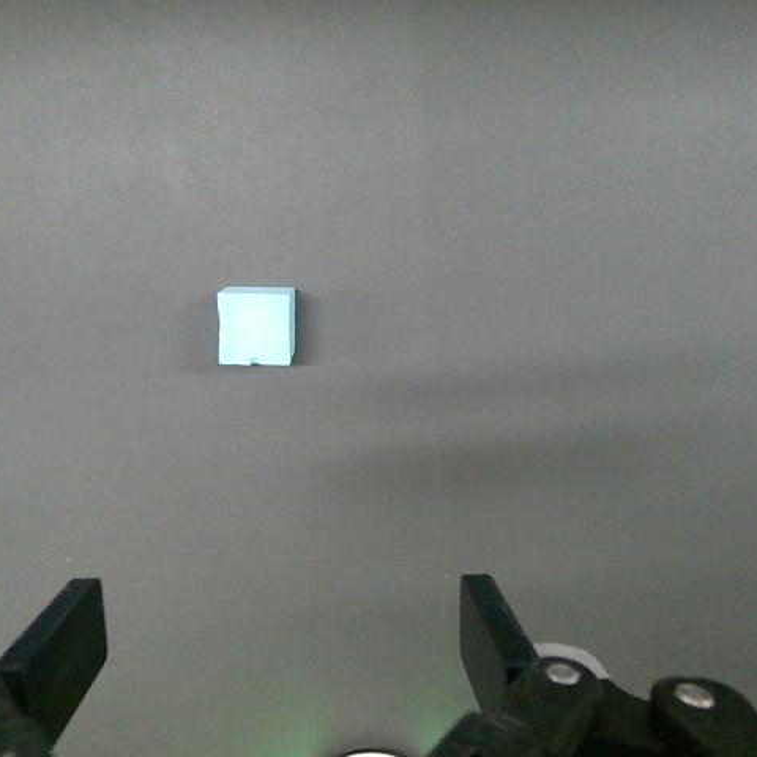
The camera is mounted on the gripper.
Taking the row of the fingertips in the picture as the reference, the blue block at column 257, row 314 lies above it.
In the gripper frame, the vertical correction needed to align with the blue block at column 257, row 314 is 9.0 cm up.
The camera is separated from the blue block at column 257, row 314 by 50.4 cm.
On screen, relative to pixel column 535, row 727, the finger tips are higher.
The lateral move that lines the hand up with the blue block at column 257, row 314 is 4.4 cm to the left.
